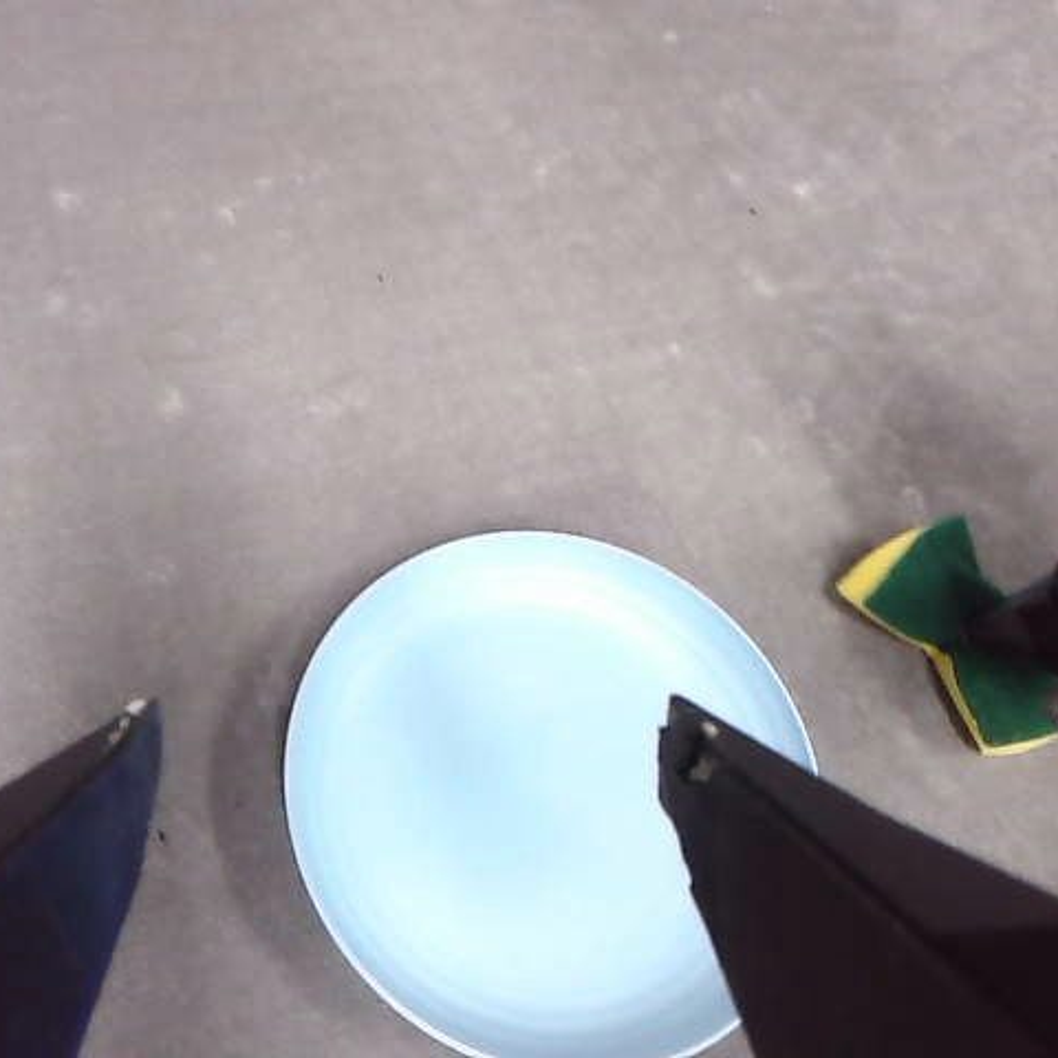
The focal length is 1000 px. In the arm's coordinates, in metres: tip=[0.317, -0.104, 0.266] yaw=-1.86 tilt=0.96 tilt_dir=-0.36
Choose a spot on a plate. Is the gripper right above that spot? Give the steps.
Plate: at (490, 860)
Going straight down, the gripper lands at: (341, 1029)
Gap right in the picture: about 0.052 m
Gap up in the picture: about 0.055 m
Picture right, in the arm's axes = (cos(yaw), sin(yaw)) = (cos(-1.86), sin(-1.86)) = (-0.285, -0.958)
Picture up, in the arm's axes = (-sin(yaw), cos(yaw)) = (0.958, -0.285)
Move = gap right * picture right + gap up * picture up = 0.052 * (-0.285, -0.958) + 0.055 * (0.958, -0.285) = (0.038, -0.065) m
New position = tip + move = (0.317, -0.104) + (0.038, -0.065) = (0.355, -0.169) m
Length of the move = sqrt(0.038^2 + (-0.065)^2) = 0.075 m
Lined up (within 0.02 m)? 0.075 >= 0.02, so no
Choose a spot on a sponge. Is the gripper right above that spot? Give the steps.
Sponge: at (920, 585)
Going straight down, the gripper lands at: (341, 1029)
Gap right in the picture: about 0.245 m
Gap up in the picture: about 0.174 m
Picture right, in the arm's axes = (cos(yaw), sin(yaw)) = (cos(-1.86), sin(-1.86)) = (-0.285, -0.958)
Picture up, in the arm's axes = (-sin(yaw), cos(yaw)) = (0.958, -0.285)
Move = gap right * picture right + gap up * picture up = 0.245 * (-0.285, -0.958) + 0.174 * (0.958, -0.285) = (0.097, -0.284) m
New position = tip + move = (0.317, -0.104) + (0.097, -0.284) = (0.414, -0.388) m
Length of the move = sqrt(0.097^2 + (-0.284)^2) = 0.300 m
Lined up (within 0.02 m)? 0.300 >= 0.02, so no
